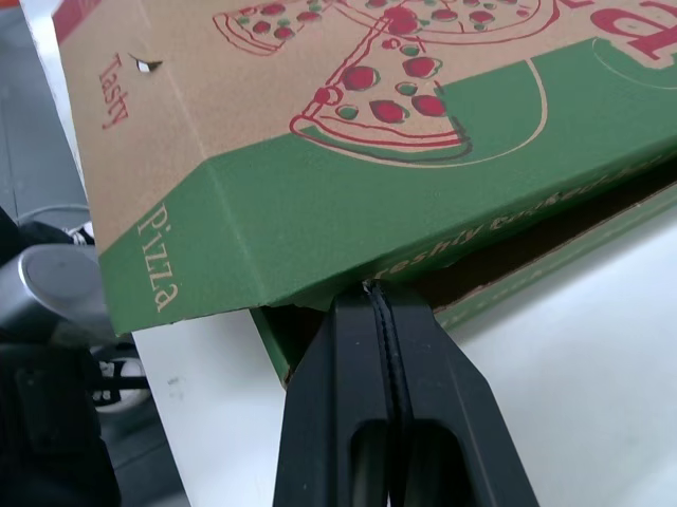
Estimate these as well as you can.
Please report the distance between the lens and point (611, 106). (in metres)
Answer:
about 0.125 metres
Tell me how far into the scene point (624, 284) sits, measured from the camera. (in metres)
Answer:
about 0.176 metres
Of point (154, 388) and point (489, 98), is the latter farther from the camera? (Y/N)
Answer:
N
